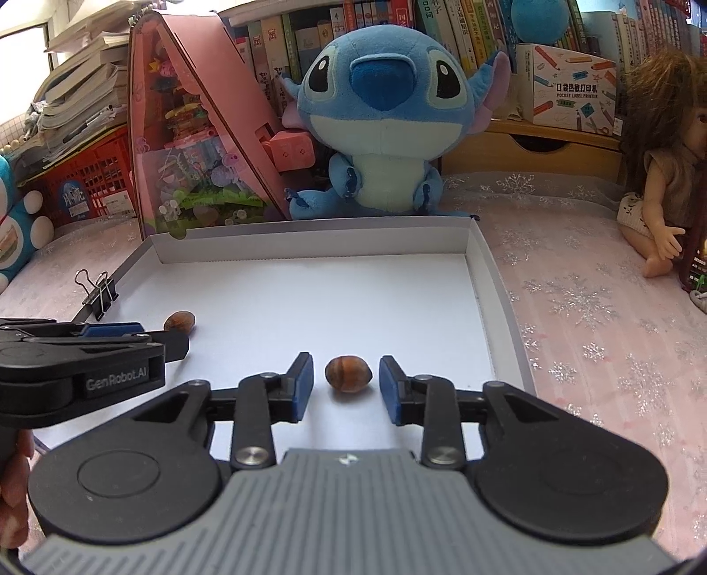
If this photo were rotated 90 degrees clockwise, would the smooth brown nut @ x=347, y=374 be below or above the black binder clip?
below
Cutting the photo along a vertical line between the black binder clip and the smooth brown nut @ x=347, y=374, which half, right or left, would the black binder clip end up in?
left
